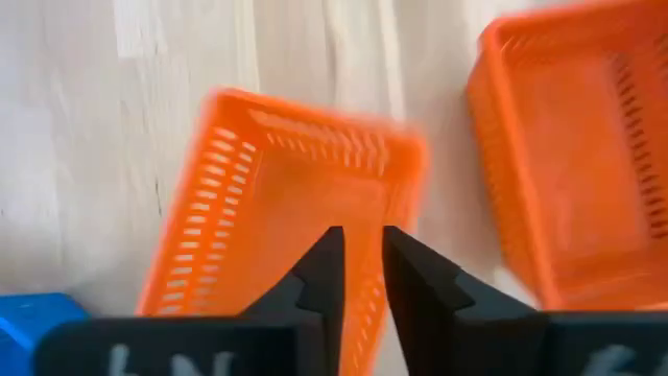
By how much, and which way, is the orange basket near (282,198) off to the side of the gripper (cm)? The sideways correction needed to align the end effector with the orange basket near (282,198) is 4.4 cm left.
find the forward offset of the orange basket near (282,198) from the fingertips along the gripper's axis
Use cm. The fingertips would draw level with the orange basket near (282,198) after a forward move of 11.6 cm.
